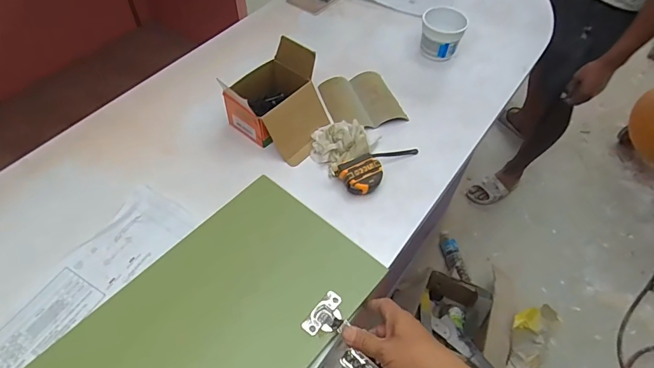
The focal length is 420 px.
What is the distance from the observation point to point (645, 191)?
177.6cm

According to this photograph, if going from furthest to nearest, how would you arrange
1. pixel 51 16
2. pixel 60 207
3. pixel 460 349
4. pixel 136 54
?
pixel 136 54 > pixel 51 16 > pixel 460 349 > pixel 60 207

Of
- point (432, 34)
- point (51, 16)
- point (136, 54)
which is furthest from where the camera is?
point (136, 54)

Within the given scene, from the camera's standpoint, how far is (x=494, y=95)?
2.683 feet

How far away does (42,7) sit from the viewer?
186.3cm

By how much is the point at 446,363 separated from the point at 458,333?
97.5 cm

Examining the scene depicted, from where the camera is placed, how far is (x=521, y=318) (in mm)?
1298

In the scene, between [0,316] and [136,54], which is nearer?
[0,316]

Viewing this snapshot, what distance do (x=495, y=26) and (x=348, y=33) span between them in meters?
0.34

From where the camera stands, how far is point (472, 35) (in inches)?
36.86

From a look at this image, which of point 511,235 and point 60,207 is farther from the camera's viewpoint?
point 511,235

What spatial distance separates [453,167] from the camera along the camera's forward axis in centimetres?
71.0

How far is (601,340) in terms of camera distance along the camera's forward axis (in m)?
1.42

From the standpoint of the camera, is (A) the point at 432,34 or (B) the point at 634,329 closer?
(A) the point at 432,34

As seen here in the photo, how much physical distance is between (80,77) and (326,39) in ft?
5.74

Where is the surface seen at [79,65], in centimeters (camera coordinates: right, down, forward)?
(-123.6, -59.3, 208.1)

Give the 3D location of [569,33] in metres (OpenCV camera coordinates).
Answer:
(0.710, -0.442, 1.224)

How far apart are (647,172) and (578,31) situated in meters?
0.98

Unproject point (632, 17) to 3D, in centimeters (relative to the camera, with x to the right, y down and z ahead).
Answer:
(75.0, -41.0, 102.7)

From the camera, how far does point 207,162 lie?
2.318ft

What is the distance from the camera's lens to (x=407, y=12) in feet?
3.20

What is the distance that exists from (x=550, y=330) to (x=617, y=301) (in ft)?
1.01

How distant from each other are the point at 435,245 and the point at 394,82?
0.94 m
